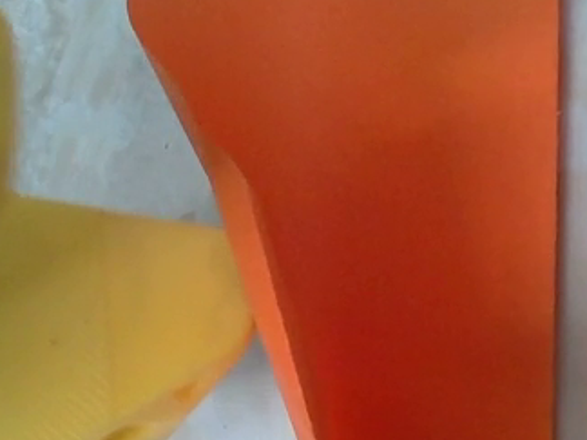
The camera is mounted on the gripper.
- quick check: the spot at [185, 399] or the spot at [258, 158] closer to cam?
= spot at [185, 399]
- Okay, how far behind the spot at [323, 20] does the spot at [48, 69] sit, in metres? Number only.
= 0.184
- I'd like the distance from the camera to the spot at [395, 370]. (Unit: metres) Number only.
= 0.101
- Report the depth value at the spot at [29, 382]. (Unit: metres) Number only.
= 0.092
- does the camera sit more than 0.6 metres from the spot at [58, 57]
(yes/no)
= no
